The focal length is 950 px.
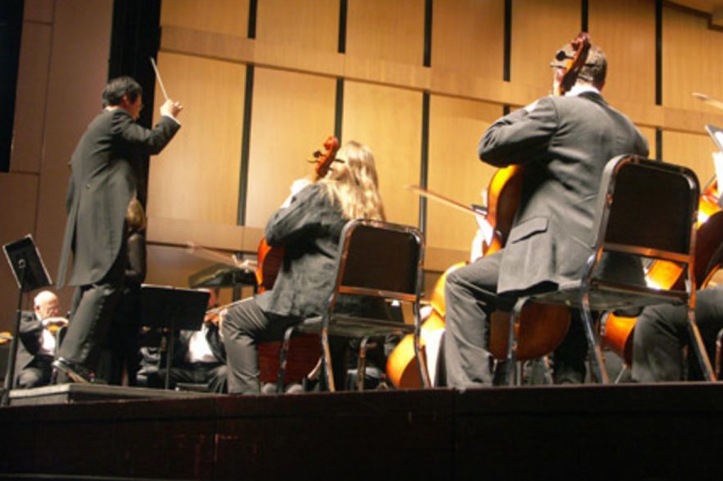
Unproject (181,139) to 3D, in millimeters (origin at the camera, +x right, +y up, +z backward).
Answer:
(-1407, 789, -7449)

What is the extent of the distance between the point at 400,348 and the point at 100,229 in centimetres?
137

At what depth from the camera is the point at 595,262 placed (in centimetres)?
249

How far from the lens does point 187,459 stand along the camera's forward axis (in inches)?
90.4

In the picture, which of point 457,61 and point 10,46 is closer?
point 10,46

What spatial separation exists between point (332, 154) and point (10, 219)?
3.78 meters

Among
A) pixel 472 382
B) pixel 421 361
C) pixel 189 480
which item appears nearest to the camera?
pixel 189 480

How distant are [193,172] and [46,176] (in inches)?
43.5

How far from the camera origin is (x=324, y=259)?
148 inches

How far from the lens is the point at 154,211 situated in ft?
23.9

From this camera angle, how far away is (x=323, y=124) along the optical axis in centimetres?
781

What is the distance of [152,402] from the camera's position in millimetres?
2441

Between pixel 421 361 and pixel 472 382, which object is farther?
pixel 421 361

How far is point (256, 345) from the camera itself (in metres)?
3.82

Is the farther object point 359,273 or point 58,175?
point 58,175

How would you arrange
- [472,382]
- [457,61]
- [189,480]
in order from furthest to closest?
[457,61], [472,382], [189,480]

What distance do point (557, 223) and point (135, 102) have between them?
2.11 m

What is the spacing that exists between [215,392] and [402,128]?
2981 millimetres

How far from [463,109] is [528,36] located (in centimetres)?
95

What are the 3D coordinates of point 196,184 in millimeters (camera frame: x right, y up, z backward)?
(-1289, 438, -7430)

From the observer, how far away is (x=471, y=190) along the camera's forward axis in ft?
26.6

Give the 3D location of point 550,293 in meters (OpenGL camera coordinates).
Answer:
(0.53, -0.15, -2.66)

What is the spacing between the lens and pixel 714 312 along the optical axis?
9.36 feet
